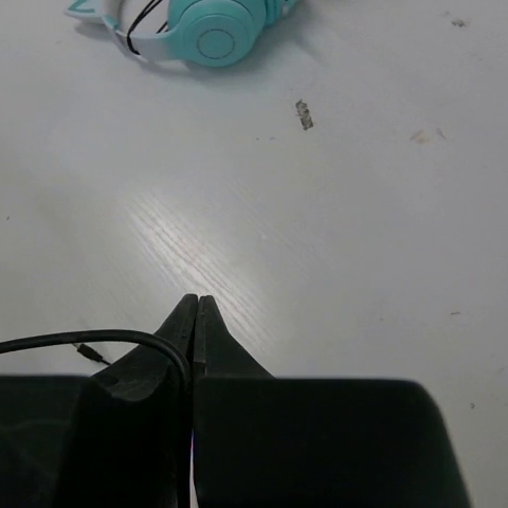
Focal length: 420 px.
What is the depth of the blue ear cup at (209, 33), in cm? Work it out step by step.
Actual span ≈ 7.0 cm
Opposite edges: (179, 33), (259, 33)
Span in the image = 259 - 179 = 80 px
Distance = focal length · actual span / span in the image = 420 · 7.0 / 80 = 36.8 cm
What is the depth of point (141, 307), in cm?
33.8
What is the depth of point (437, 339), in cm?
29.8
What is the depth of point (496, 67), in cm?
35.5
